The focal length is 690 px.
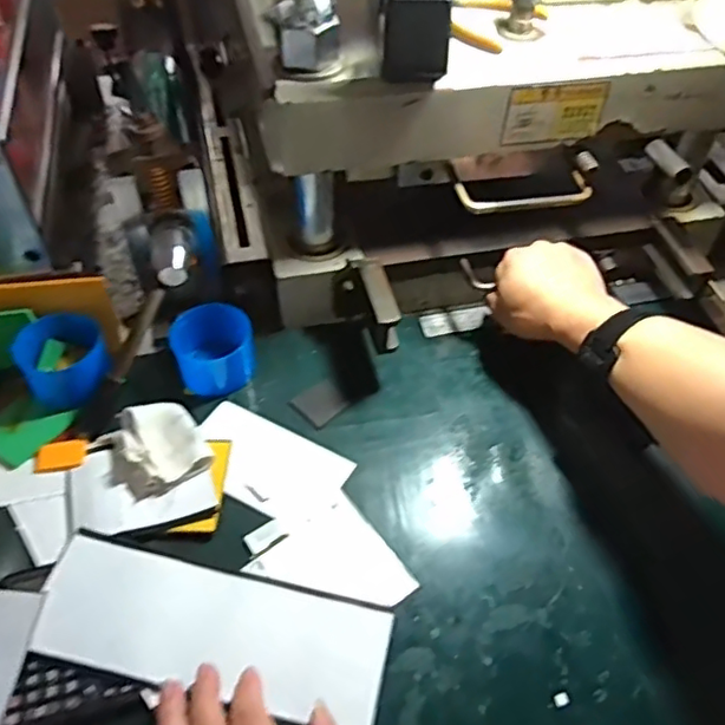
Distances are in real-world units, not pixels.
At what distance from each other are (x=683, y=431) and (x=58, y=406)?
468mm

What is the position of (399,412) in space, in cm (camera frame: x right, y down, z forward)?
(3.2, 4.3, 58.7)

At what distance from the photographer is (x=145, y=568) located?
0.486 metres

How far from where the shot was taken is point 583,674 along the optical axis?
454 mm

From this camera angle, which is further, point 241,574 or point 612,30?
point 612,30

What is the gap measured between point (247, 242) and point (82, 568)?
0.987ft

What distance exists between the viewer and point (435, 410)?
1.926 feet

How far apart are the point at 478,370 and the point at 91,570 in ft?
1.146

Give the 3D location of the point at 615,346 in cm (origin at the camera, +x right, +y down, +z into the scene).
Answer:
(17.5, -1.1, 47.0)

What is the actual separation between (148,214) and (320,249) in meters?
0.149

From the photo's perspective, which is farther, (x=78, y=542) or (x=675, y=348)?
(x=78, y=542)

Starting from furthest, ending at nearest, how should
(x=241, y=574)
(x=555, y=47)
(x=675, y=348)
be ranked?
(x=555, y=47) → (x=241, y=574) → (x=675, y=348)

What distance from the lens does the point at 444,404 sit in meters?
0.591

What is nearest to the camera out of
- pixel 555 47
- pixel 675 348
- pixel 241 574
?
pixel 675 348

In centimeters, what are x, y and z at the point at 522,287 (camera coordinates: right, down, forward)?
(13.2, -6.2, 55.9)

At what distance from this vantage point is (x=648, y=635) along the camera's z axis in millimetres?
482

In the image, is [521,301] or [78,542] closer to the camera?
[78,542]

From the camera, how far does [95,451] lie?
0.549 m

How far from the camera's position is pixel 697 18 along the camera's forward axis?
0.557m

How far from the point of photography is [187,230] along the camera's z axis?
0.566m

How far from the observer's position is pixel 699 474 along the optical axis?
0.401m

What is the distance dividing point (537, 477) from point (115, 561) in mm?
322

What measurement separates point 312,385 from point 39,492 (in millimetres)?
227
